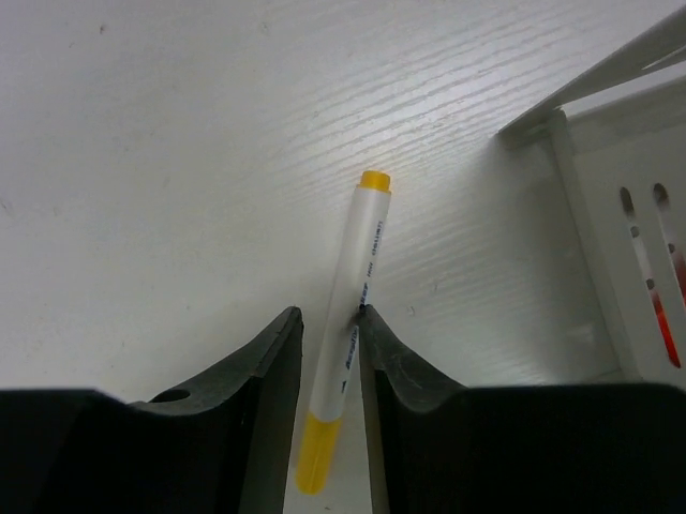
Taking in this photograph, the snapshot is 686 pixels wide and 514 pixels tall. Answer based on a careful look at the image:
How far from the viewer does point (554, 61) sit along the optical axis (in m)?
0.15

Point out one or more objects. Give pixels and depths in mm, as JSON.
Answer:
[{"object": "marker", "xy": [359, 269], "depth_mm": 159}]

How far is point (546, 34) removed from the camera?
150mm

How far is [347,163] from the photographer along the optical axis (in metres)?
0.16

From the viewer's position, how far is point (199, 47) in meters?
0.16

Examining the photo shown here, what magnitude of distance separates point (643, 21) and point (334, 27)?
109mm

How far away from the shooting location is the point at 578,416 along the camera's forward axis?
32mm

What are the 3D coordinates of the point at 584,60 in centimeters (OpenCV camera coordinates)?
(8.6, -7.1, 15.0)

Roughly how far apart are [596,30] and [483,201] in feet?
0.23

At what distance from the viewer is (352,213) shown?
15.8 centimetres

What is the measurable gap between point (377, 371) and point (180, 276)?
0.345 ft

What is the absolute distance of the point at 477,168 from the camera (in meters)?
0.15

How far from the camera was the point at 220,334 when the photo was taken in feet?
0.54

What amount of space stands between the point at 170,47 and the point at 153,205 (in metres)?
0.06

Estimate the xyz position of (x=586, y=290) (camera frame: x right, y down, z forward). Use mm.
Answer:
(89, 11, 156)
